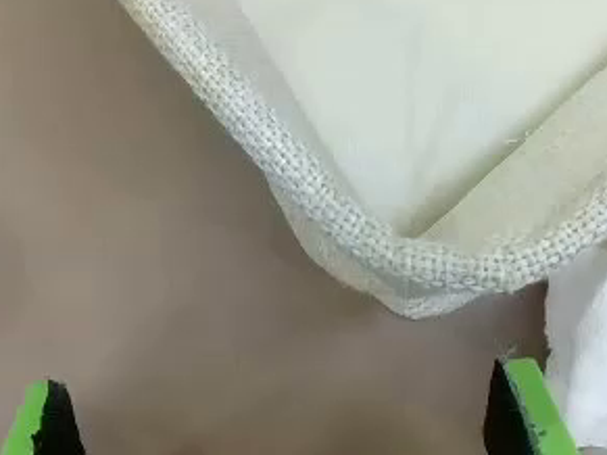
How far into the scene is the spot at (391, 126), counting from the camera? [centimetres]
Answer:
23.9 cm
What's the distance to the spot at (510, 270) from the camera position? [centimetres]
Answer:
10.5 cm
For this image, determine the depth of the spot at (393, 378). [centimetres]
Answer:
24.2 cm
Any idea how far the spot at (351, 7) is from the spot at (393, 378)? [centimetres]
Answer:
12.2 cm
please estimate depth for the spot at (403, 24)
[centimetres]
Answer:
24.0 cm
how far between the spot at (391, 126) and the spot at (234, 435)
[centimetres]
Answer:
11.3 cm
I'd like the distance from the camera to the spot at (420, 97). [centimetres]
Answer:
23.8 cm
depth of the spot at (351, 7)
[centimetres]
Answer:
24.2 cm
